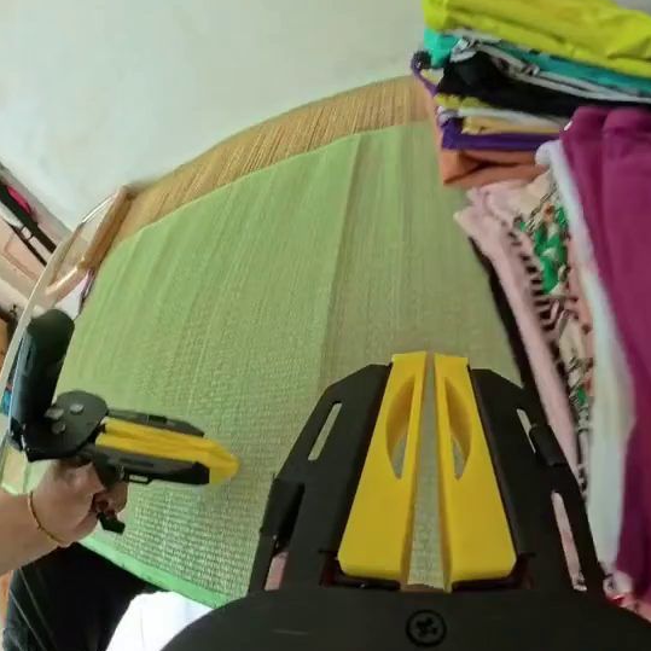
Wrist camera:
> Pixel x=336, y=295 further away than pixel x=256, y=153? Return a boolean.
False
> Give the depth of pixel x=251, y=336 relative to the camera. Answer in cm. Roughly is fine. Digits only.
46
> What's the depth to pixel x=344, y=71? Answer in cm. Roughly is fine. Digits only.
79
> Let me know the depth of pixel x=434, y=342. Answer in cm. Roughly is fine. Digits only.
32
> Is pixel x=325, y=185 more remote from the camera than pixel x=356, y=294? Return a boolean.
True
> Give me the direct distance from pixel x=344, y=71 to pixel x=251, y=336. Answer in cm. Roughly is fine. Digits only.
77
